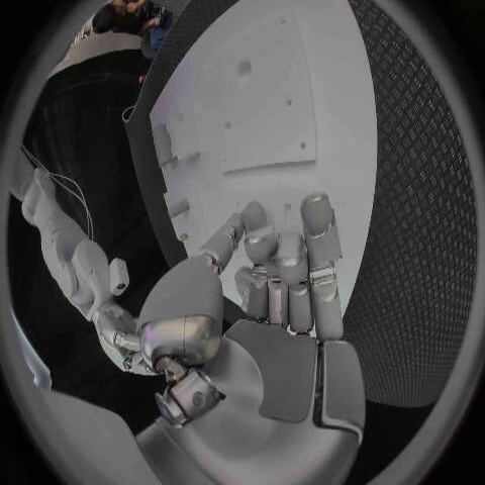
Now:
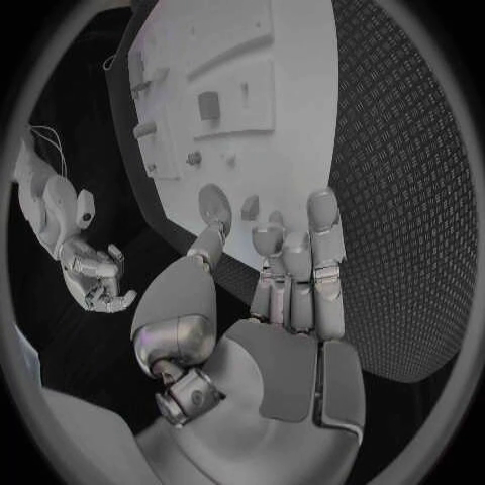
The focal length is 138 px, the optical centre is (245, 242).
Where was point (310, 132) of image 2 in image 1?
[343, 248]
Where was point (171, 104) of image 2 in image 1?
[204, 187]
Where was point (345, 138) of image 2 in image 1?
[371, 251]
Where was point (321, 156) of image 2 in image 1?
[351, 265]
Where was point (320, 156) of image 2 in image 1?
[350, 265]
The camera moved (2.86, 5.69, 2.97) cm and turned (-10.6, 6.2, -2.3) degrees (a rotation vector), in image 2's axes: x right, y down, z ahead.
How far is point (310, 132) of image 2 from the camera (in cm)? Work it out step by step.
Same point in image 1: (343, 248)
Lens distortion: too large to triangulate
Estimated depth ≈ 9.0 cm
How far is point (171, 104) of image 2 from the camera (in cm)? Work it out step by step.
Same point in image 1: (204, 187)
Lens distortion: too large to triangulate
Estimated depth ≈ 14.3 cm
